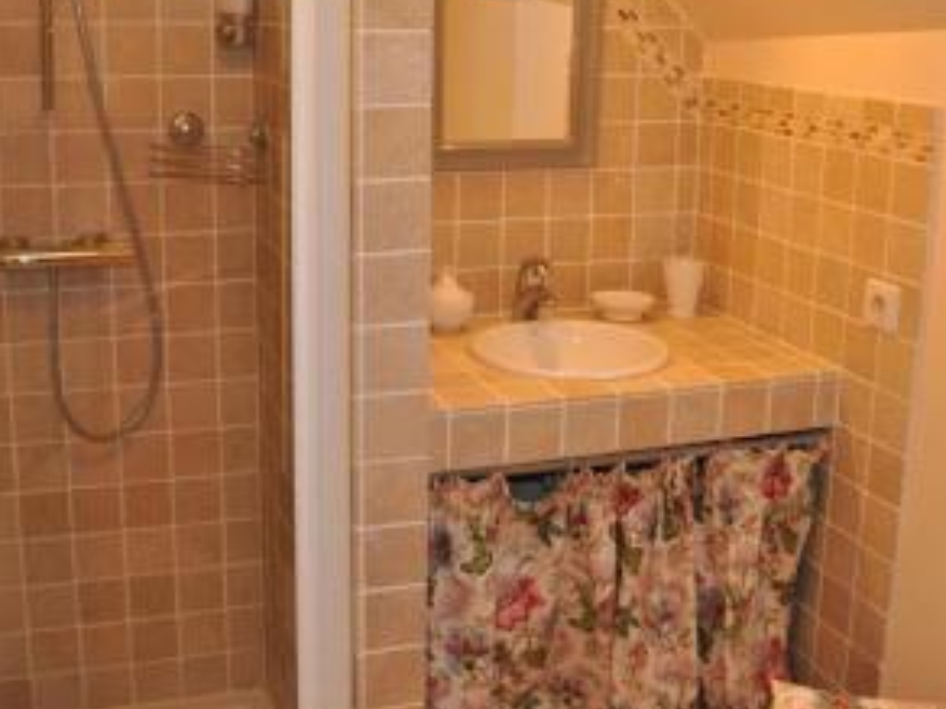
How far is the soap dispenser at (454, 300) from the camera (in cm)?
276.2
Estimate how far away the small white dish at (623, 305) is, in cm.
290.4
